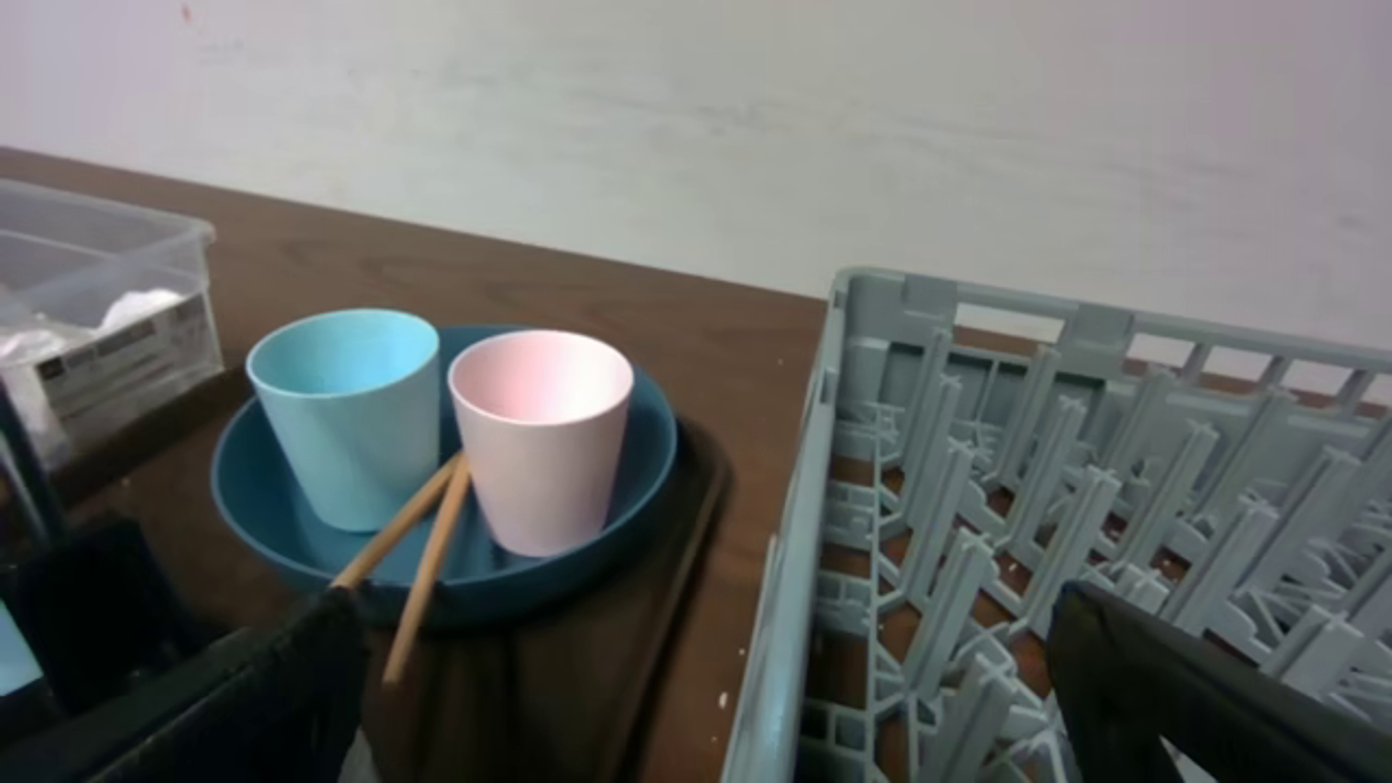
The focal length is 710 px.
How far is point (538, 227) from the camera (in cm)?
64.8
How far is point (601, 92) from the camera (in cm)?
57.2
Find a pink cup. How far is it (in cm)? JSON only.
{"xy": [538, 381], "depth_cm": 32.4}
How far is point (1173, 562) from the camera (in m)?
0.353
